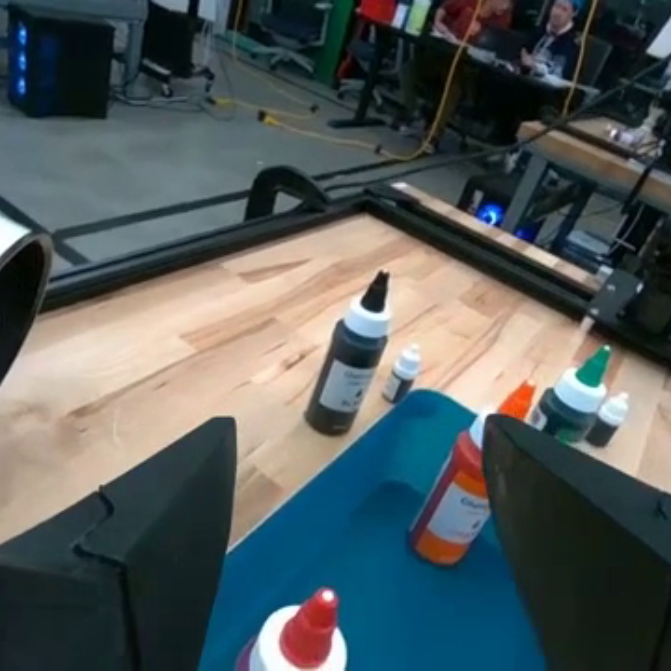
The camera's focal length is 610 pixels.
the dark bottle at (362,328) width = 3.3 centimetres
